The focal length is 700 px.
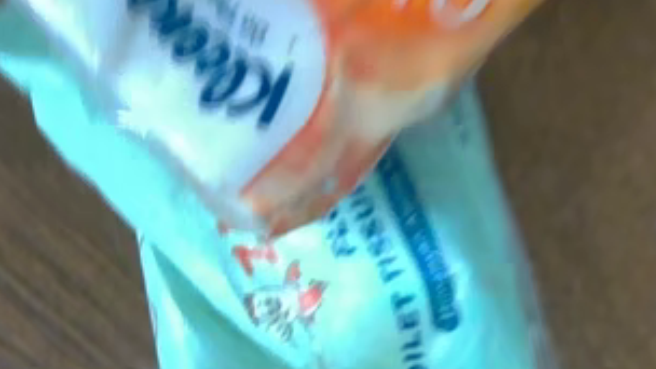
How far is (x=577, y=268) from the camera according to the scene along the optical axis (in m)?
0.163

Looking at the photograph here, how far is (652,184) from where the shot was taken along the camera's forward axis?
6.51 inches

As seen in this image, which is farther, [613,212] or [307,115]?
[613,212]

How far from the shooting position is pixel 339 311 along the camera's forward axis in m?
0.119

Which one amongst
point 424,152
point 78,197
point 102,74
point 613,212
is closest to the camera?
point 102,74

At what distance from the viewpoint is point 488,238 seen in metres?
0.118

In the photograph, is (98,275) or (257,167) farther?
(98,275)

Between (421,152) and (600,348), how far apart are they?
87 millimetres

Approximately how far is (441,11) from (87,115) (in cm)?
5.9

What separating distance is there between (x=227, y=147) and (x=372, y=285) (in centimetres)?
4.1

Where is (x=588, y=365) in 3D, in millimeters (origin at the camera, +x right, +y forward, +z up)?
(64, 166, -44)

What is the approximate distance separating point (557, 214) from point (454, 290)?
0.189 ft

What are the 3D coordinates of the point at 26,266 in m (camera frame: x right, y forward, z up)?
(-0.058, 0.139, -0.016)

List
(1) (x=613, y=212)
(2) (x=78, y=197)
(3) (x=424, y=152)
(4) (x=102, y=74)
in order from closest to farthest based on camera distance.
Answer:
1. (4) (x=102, y=74)
2. (3) (x=424, y=152)
3. (2) (x=78, y=197)
4. (1) (x=613, y=212)

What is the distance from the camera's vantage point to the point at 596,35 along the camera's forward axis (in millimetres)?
159

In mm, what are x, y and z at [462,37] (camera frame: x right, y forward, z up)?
(18, 94, 20)

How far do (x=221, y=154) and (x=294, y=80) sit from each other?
0.042ft

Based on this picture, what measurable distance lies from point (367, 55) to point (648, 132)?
0.103 meters

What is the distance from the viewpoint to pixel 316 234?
0.116 metres

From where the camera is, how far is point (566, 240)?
0.162m

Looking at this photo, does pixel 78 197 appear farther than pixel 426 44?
Yes

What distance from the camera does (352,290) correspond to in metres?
0.118

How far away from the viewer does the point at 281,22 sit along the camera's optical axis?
0.089 metres
